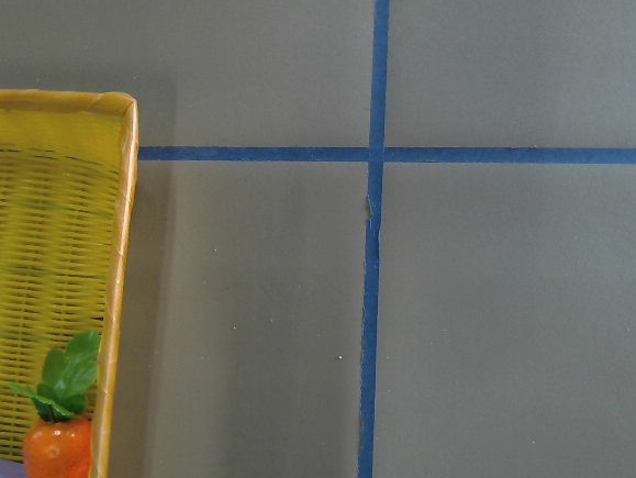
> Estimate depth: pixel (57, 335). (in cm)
About 37.4 cm.
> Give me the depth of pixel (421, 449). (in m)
About 0.342 m.
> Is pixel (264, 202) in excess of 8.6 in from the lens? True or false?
True.
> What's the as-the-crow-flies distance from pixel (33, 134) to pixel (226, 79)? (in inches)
About 5.5 in.
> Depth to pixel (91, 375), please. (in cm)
About 35.0 cm.
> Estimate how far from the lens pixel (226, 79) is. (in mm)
About 369 mm.
